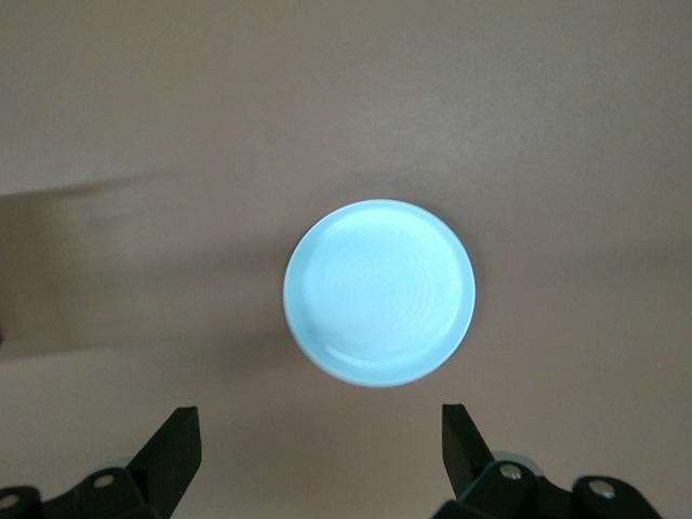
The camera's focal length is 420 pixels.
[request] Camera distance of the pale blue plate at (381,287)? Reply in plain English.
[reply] Measured from the camera, the pale blue plate at (381,287) is 415 millimeters away.
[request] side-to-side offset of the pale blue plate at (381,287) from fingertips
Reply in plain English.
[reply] For the fingers to line up with the pale blue plate at (381,287), the hand should shift 45 millimeters to the right.
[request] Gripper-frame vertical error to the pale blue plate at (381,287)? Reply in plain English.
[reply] In the tool frame, the pale blue plate at (381,287)'s up/down displacement from the approach line is 5 millimeters up.
